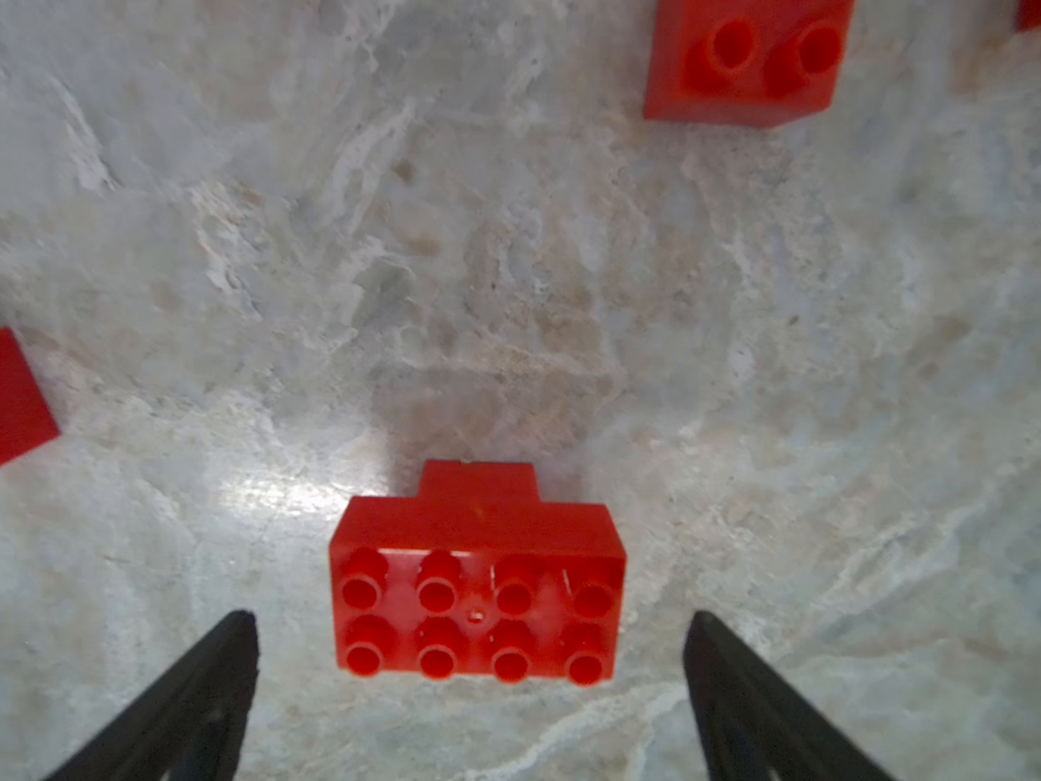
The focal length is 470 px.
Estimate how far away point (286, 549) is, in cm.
14.5
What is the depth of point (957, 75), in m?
0.11
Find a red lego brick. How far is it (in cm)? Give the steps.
Location: (477, 579)
Edge pixels: (331, 566), (622, 578)
Apparent size = sqrt((622 - 331)^2 + (578 - 566)^2) = 291 px
Real size: about 6.2 cm
Distance from the camera = focal length * real size / apparent size = 470 * 6.2 / 291 = 10.0 cm
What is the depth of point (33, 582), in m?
0.15
